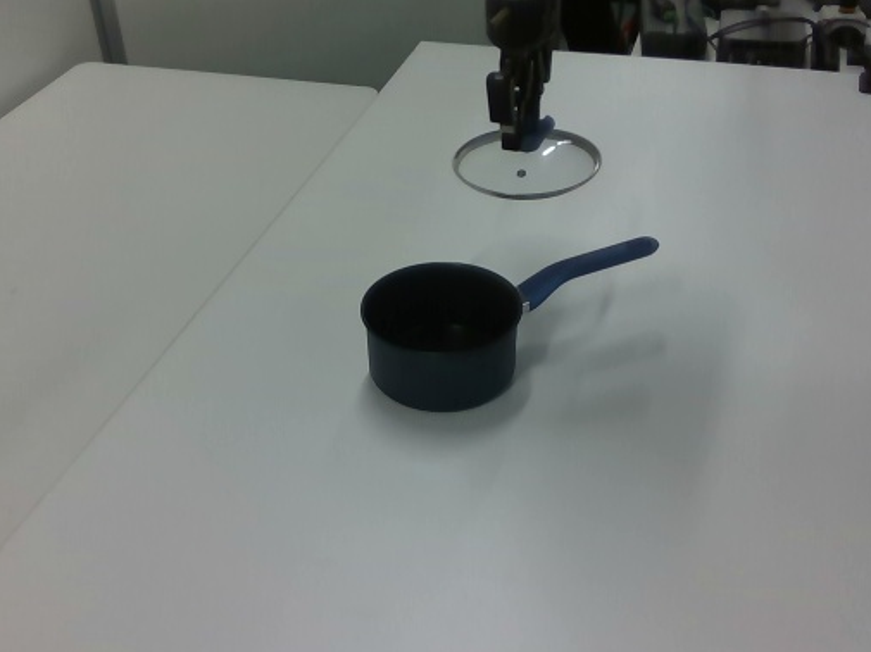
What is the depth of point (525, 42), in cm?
110.4
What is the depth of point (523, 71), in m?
1.137
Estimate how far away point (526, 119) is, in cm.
122.7
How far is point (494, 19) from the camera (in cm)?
110.6
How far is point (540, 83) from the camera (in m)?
1.195
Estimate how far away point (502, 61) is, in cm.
112.3
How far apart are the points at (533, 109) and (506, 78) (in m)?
0.121
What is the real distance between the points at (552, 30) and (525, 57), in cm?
4.1
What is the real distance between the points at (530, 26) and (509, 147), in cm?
14.1
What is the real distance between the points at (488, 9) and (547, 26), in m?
0.064
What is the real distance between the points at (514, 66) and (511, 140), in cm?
8.8
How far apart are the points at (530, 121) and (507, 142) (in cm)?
6.7
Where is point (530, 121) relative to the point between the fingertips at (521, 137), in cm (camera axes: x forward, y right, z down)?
1.5, 1.2, -2.1
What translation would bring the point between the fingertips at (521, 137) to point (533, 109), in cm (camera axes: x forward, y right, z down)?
0.3, 1.4, -3.2
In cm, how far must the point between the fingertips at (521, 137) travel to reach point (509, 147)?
4.0
